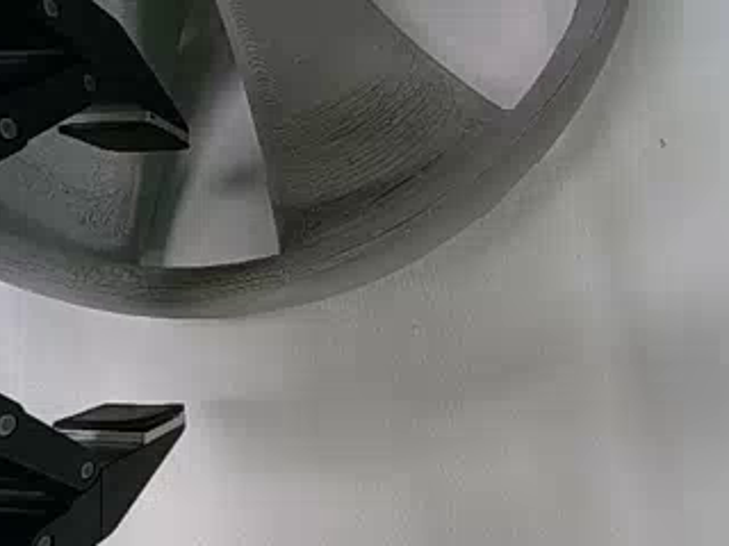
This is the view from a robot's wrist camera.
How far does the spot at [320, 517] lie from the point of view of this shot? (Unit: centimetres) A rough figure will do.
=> 18
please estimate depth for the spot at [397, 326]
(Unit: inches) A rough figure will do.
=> 7
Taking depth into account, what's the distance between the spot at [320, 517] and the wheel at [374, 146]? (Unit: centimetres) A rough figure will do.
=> 14
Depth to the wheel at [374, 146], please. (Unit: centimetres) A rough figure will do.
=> 17
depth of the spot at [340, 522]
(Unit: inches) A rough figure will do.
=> 7
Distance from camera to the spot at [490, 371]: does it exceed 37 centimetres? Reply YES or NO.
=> NO
